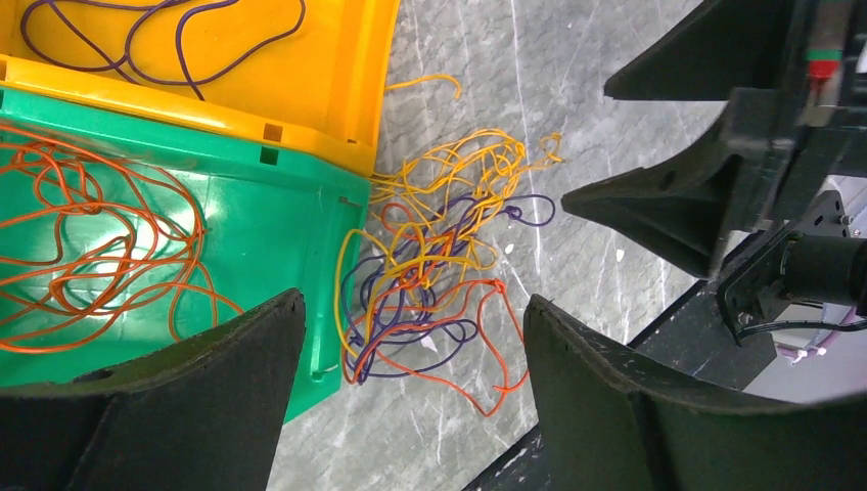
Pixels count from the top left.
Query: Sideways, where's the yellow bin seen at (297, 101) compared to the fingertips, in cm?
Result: left by 7.4 centimetres
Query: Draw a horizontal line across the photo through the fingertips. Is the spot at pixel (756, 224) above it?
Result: yes
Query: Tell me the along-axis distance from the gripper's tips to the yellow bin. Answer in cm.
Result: ~14.5 centimetres
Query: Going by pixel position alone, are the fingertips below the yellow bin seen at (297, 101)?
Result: yes
